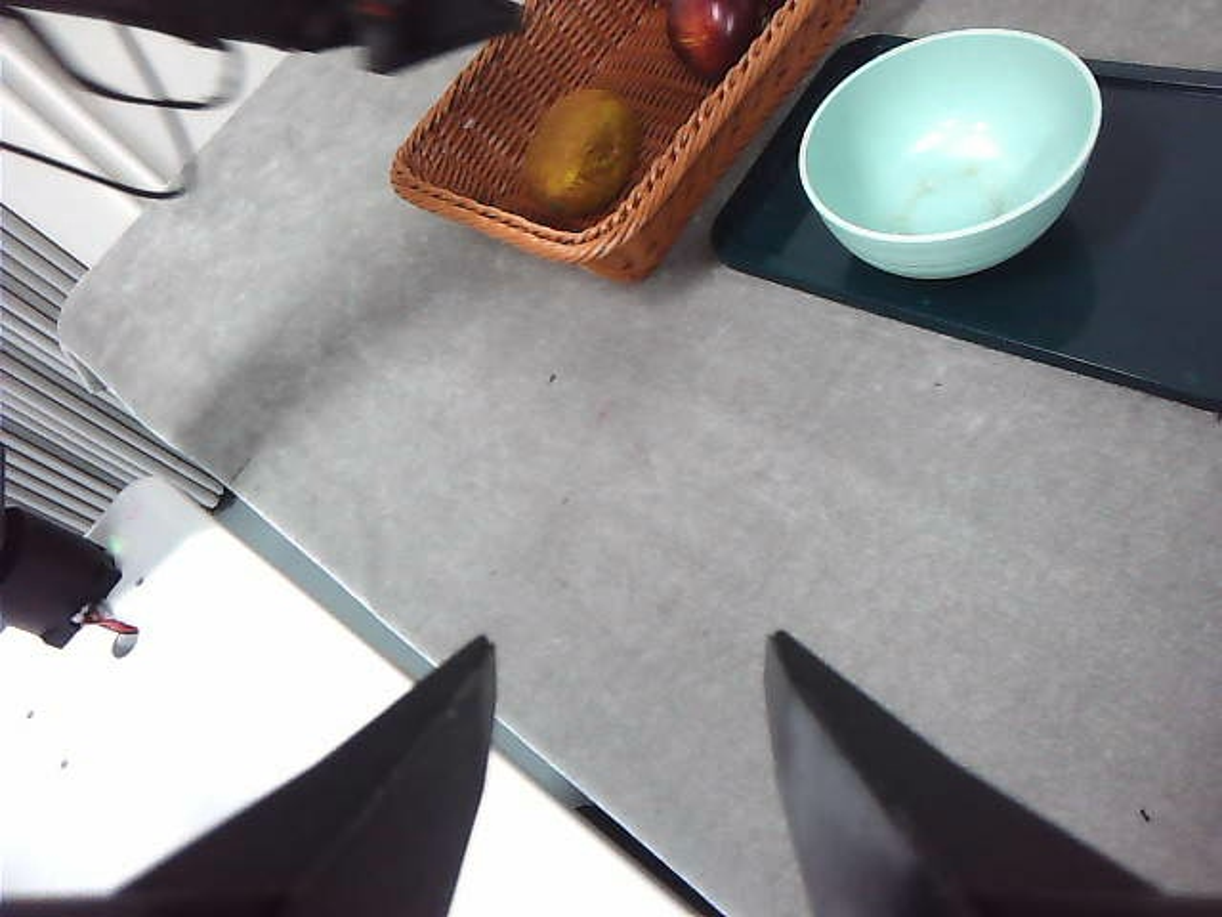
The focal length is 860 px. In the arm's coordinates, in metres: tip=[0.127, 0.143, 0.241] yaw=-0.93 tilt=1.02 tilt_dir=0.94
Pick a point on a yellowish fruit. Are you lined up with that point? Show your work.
Yellowish fruit: pixel (583, 148)
Where the gripper would land if it went straight down: (904, 874)
Offset right in the image: about -0.096 m
Offset up in the image: about 0.348 m
Image right, in the arm's axes = (cos(yaw), sin(yaw)) = (cos(-0.93), sin(-0.93)) = (0.598, -0.802)
Image up, in the arm's axes = (-sin(yaw), cos(yaw)) = (0.802, 0.598)
Move = offset right * image right + offset up * image up = -0.096 * (0.598, -0.802) + 0.348 * (0.802, 0.598) = (0.222, 0.285) m
Goal = tip + move = (0.127, 0.143) + (0.222, 0.285) = (0.349, 0.428) m
Length of the move = sqrt(0.222^2 + 0.285^2) = 0.361 m
Lined up (within 0.02 m)? 0.361 >= 0.02, so no
